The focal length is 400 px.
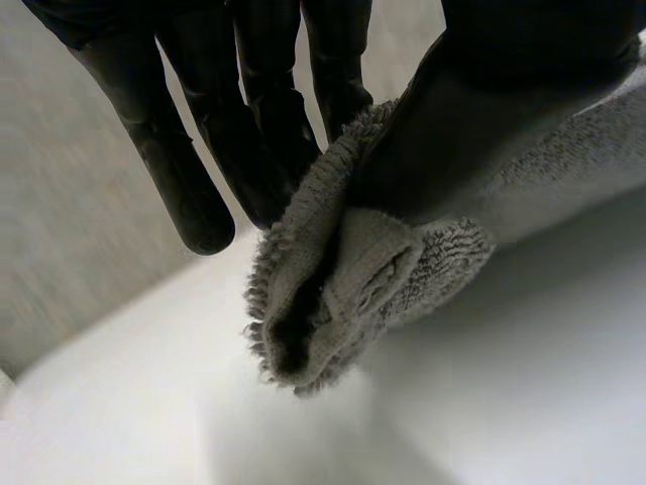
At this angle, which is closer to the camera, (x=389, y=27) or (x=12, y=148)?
(x=12, y=148)

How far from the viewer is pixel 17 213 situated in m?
0.539

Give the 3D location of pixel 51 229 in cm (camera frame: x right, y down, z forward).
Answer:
(-38.8, -2.3, 56.0)

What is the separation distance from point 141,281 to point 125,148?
205 mm

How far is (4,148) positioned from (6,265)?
159mm

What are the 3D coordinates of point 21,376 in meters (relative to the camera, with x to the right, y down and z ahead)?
(-0.429, 0.185, 0.557)

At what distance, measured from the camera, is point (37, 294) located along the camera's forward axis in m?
0.566

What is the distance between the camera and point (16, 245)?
0.545 metres

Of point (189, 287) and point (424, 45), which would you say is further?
point (424, 45)

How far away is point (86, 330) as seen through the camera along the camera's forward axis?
1.964ft

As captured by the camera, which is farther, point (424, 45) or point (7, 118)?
point (424, 45)

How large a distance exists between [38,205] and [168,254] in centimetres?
18.5

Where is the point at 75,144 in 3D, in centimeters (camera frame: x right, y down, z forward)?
(-35.1, -14.2, 55.4)

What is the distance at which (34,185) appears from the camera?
21.33 inches

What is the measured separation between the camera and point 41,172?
543 mm

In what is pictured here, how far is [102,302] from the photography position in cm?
60.4

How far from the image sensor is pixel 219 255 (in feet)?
2.103

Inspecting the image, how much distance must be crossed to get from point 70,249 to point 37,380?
182 mm

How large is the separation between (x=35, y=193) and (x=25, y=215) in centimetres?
3.4

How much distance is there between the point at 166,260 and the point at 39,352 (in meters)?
0.219

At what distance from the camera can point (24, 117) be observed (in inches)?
20.63
